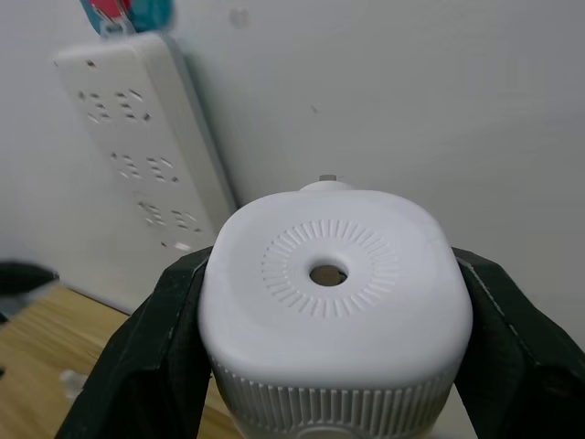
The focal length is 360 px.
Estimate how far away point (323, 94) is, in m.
0.186
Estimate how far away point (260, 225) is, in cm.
8.8
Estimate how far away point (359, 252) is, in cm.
8.1
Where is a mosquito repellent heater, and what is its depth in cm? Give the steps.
Pixel: (335, 306)
Endpoints: (199, 310), (471, 310)
Span in pixels = 471 - 199 = 272 px
True span ≈ 5.3 cm
Distance = focal length · true span / span in pixels = 360 · 5.3 / 272 = 7.0 cm
